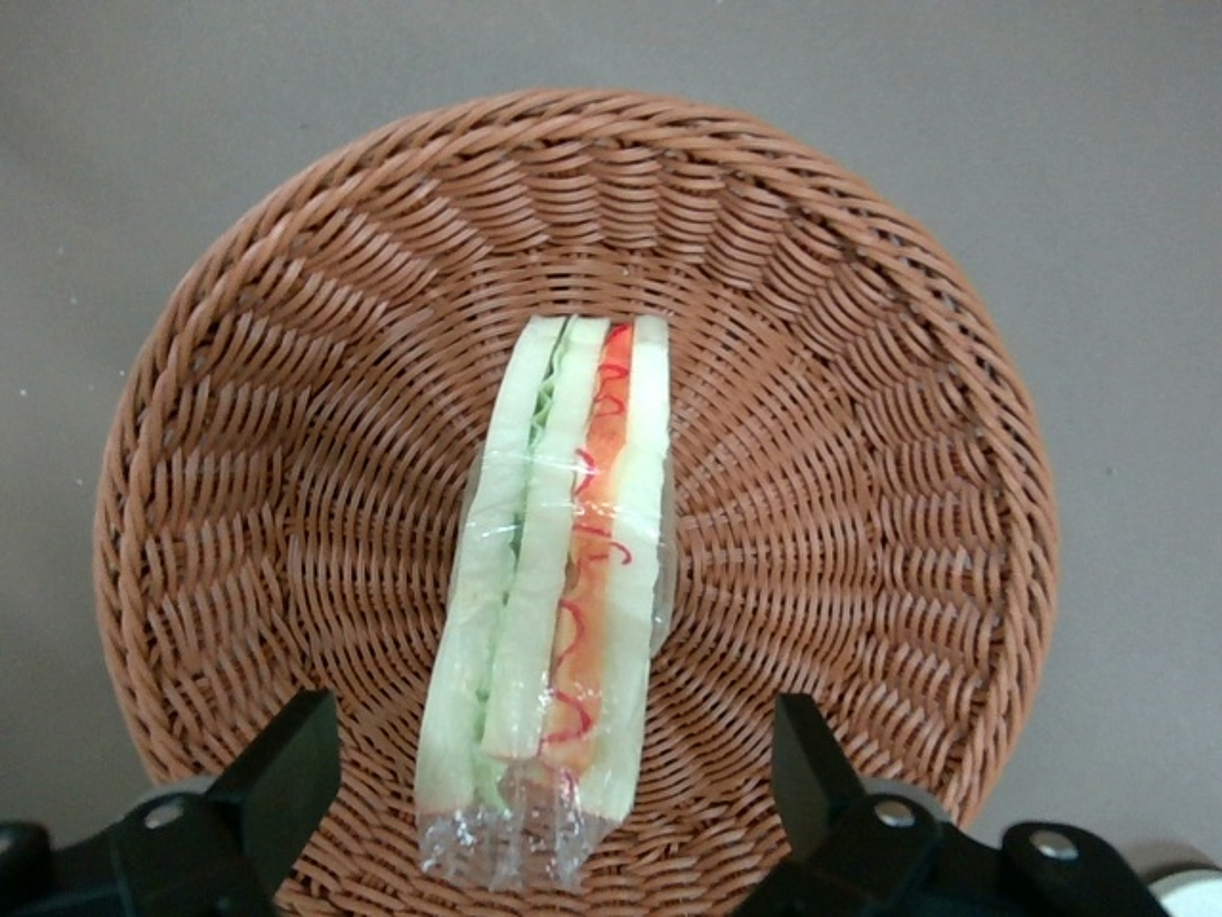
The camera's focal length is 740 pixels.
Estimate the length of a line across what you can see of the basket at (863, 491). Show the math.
Real size ≈ 28.6 cm
Edges: (98, 503), (1053, 503)
Apparent size = 1053 - 98 = 955 px
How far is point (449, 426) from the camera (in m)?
0.26
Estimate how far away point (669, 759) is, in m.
0.28
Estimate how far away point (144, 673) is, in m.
0.23
